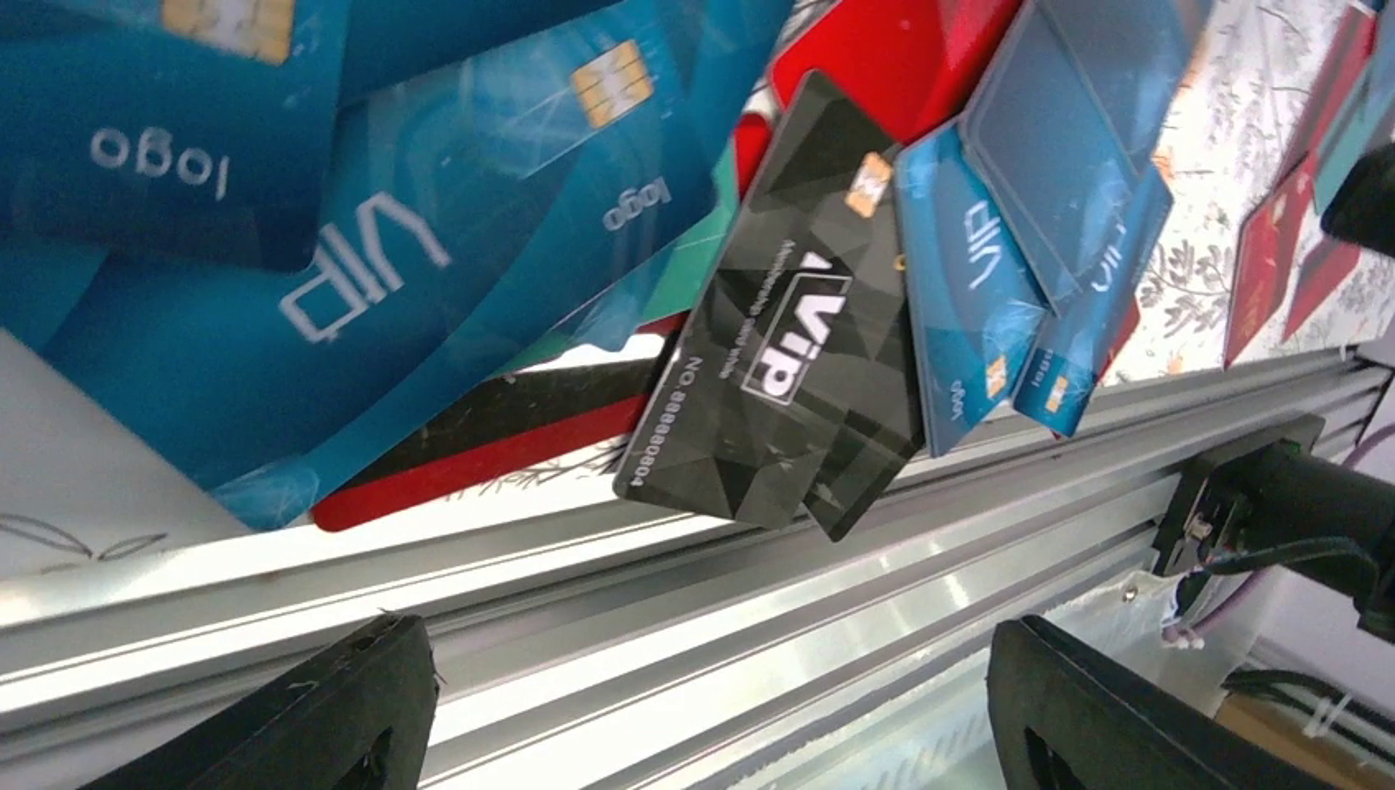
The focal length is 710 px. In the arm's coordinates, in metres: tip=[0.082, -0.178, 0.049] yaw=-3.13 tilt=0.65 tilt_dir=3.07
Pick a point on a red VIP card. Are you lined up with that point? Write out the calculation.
Red VIP card: at (903, 50)
Where the gripper would land if lowered vertically: (558, 489)
Offset right in the picture: about 0.080 m
Offset up in the picture: about 0.069 m
Picture right, in the arm's axes = (cos(yaw), sin(yaw)) = (cos(-3.13), sin(-3.13)) = (-1.000, -0.012)
Picture up, in the arm's axes = (-sin(yaw), cos(yaw)) = (0.012, -1.000)
Move = offset right * picture right + offset up * picture up = 0.080 * (-1.000, -0.012) + 0.069 * (0.012, -1.000) = (-0.079, -0.070) m
Goal = tip + move = (0.082, -0.178) + (-0.079, -0.070) = (0.003, -0.248) m
Distance to move = sqrt((-0.079)^2 + (-0.070)^2) = 0.106 m
Lined up (within 0.02 m)? 0.106 >= 0.02, so no
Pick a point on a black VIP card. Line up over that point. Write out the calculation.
Black VIP card: at (782, 418)
Where the gripper would land if lowered vertically: (558, 489)
Offset right in the picture: about 0.051 m
Offset up in the picture: about -0.002 m
Picture right, in the arm's axes = (cos(yaw), sin(yaw)) = (cos(-3.13), sin(-3.13)) = (-1.000, -0.012)
Picture up, in the arm's axes = (-sin(yaw), cos(yaw)) = (0.012, -1.000)
Move = offset right * picture right + offset up * picture up = 0.051 * (-1.000, -0.012) + (-0.002) * (0.012, -1.000) = (-0.051, 0.001) m
Goal = tip + move = (0.082, -0.178) + (-0.051, 0.001) = (0.031, -0.177) m
Distance to move = sqrt((-0.051)^2 + 0.001^2) = 0.051 m
Already lined up (within 0.02 m)? 0.051 >= 0.02, so no
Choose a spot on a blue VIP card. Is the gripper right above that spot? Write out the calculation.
Blue VIP card: at (971, 287)
Where the gripper would land if lowered vertically: (558, 489)
Offset right in the picture: about 0.110 m
Offset up in the picture: about 0.016 m
Picture right, in the arm's axes = (cos(yaw), sin(yaw)) = (cos(-3.13), sin(-3.13)) = (-1.000, -0.012)
Picture up, in the arm's axes = (-sin(yaw), cos(yaw)) = (0.012, -1.000)
Move = offset right * picture right + offset up * picture up = 0.110 * (-1.000, -0.012) + 0.016 * (0.012, -1.000) = (-0.110, -0.017) m
Goal = tip + move = (0.082, -0.178) + (-0.110, -0.017) = (-0.028, -0.195) m
Distance to move = sqrt((-0.110)^2 + (-0.017)^2) = 0.111 m
Lined up (within 0.02 m)? 0.111 >= 0.02, so no
